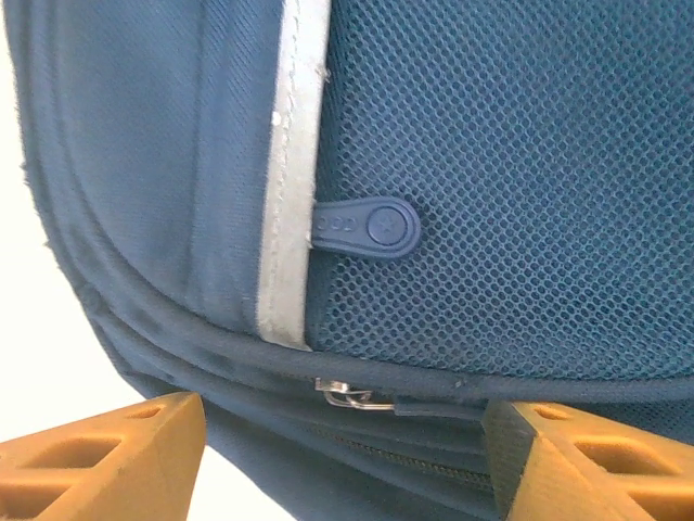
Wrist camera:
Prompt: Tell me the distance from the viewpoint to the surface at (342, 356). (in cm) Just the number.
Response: 8.7

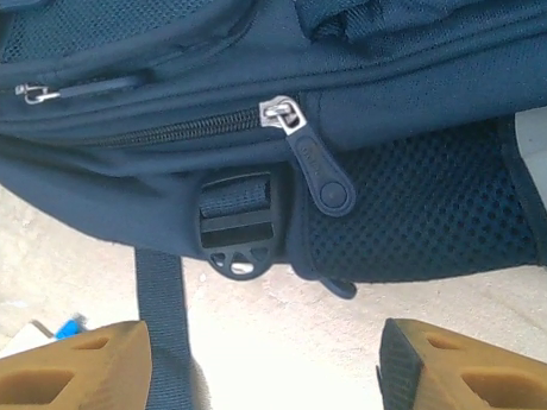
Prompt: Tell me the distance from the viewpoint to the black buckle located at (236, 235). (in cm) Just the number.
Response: 15.8

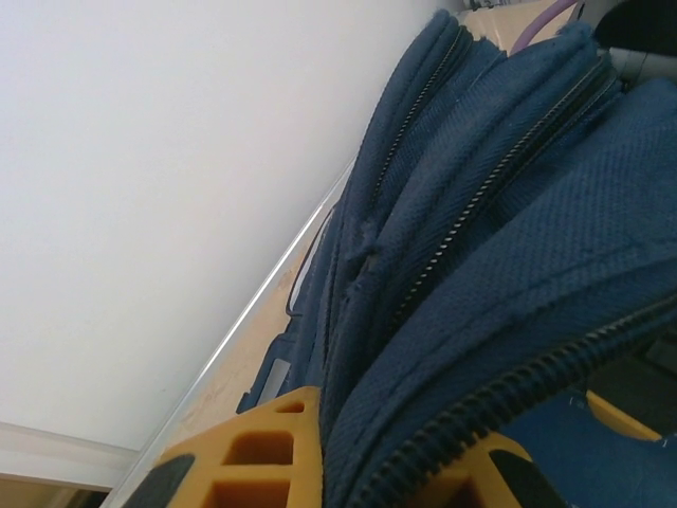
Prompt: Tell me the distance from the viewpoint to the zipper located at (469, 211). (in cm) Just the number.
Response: 7.3

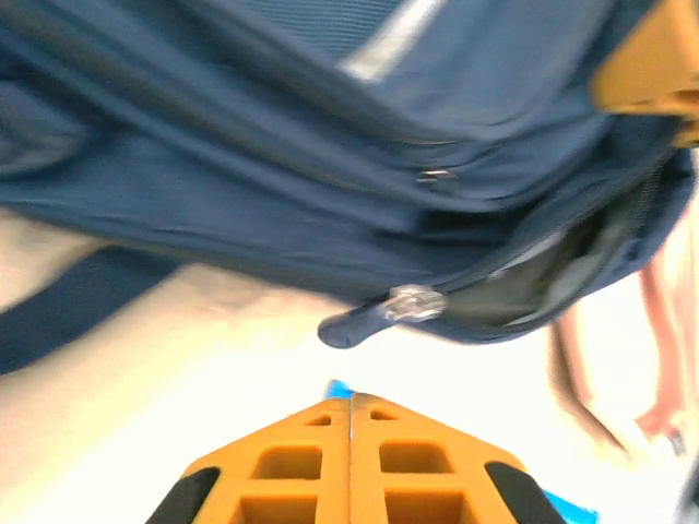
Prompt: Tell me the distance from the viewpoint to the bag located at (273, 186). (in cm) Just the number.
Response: 14.5

